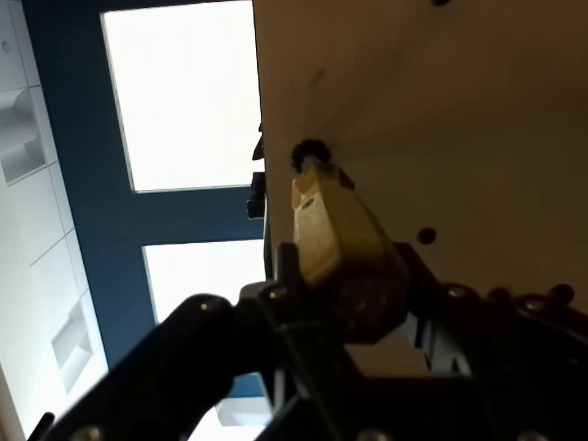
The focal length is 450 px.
<question>Relative to the camera, is pixel (29, 392) farther off than the tan side panel at pixel (476, 154)? (Y/N)</question>
<answer>Y.</answer>
<question>please estimate depth for pixel (257, 54)
I need it in m. Reply in plain English.</question>
<answer>About 0.31 m.</answer>
<question>How far off is pixel (9, 25) from whoever took this picture, in m? Reply in plain English.</question>
<answer>I'd estimate 2.96 m.</answer>
<question>Distance of pixel (21, 159) from camera < 6 m? (Y/N)</question>
<answer>Y.</answer>
<question>depth of pixel (517, 134)
I need it in m. Reply in plain English.</question>
<answer>I'd estimate 0.34 m.</answer>
<question>In this picture, how far from the camera is pixel (12, 160), in m? Reply in plain English.</question>
<answer>Around 2.93 m.</answer>
<question>What depth does the camera see pixel (37, 122) at, in m? Reply in plain English.</question>
<answer>3.23 m, roughly.</answer>
